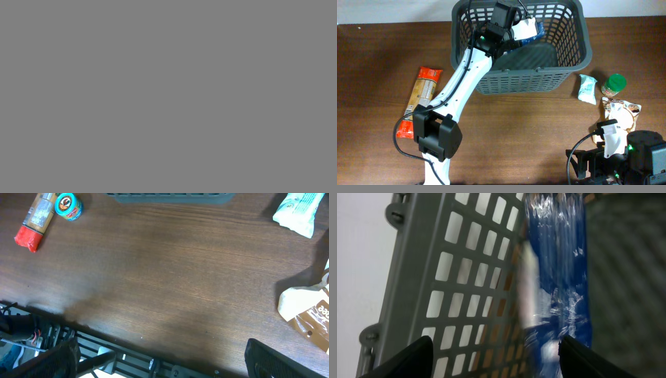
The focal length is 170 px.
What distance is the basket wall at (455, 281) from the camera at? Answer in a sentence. From the viewpoint of this photo, the basket wall at (455, 281) is 16.2 cm away.
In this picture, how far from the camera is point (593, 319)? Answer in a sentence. The estimated depth of point (593, 319) from the camera is 25.4 cm.
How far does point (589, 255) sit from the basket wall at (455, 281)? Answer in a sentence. Point (589, 255) lies at a distance from the basket wall at (455, 281) of about 21.8 cm.
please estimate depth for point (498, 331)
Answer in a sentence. Point (498, 331) appears at a camera distance of 22.8 cm.
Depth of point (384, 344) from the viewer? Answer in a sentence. The distance between the lens and point (384, 344) is 13.2 cm.
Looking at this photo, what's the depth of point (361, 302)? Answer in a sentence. The distance from the camera to point (361, 302) is 24.5 cm.
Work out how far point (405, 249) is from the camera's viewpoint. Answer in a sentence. The camera is separated from point (405, 249) by 12.6 cm.
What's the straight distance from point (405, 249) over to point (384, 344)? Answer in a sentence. From point (405, 249) to point (384, 344) it is 7.7 cm.
